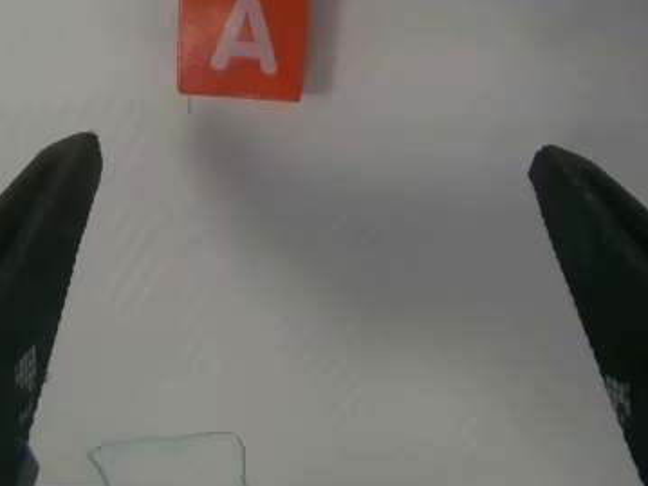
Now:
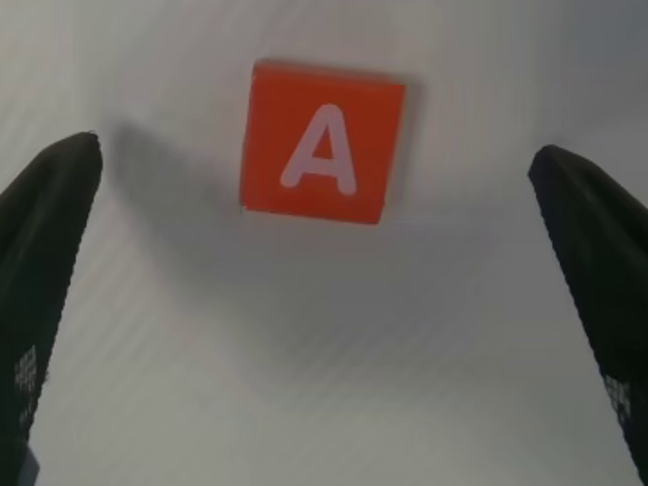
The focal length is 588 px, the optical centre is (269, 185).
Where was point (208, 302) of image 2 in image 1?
[166, 193]
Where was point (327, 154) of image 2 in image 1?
[249, 38]
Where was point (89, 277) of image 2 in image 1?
hidden
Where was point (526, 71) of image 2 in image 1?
out of view
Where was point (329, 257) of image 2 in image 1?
[269, 146]
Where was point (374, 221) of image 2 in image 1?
[296, 98]
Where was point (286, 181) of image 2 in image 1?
[215, 64]
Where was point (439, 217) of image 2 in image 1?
[364, 104]
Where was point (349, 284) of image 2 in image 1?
[289, 171]
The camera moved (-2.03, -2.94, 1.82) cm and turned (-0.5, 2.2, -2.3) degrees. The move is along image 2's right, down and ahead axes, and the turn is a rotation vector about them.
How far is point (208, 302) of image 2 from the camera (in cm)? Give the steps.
Match in image 1: (166, 193)
Lens distortion: small
Without the rotation = (166, 193) rotated by (0.5, -2.2, 2.3) degrees = (142, 183)
Disparity in y = 183 - 302 = -119 px
Pixels from centre = 183 - 185 = -2 px
Depth = (focal length * move down - pixels from centre * move ahead) / disparity = (588 * (-2.94) - (-2) * 1.82) / (-119) = (-1728.72 - (-3.64)) / (-119) = -1725.08 / (-119) = 14.5 cm
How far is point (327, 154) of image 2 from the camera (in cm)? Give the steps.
Match in image 1: (249, 38)
Lens distortion: small
Without the rotation = (249, 38) rotated by (0.5, -2.2, 2.3) degrees = (232, 31)
Disparity in y = 31 - 154 = -123 px
Pixels from centre = 31 - 185 = -154 px
Depth = (focal length * move down - pixels from centre * move ahead) / disparity = (588 * (-2.94) - (-154) * 1.82) / (-123) = (-1728.72 - (-280.28)) / (-123) = -1448.44 / (-123) = 11.8 cm
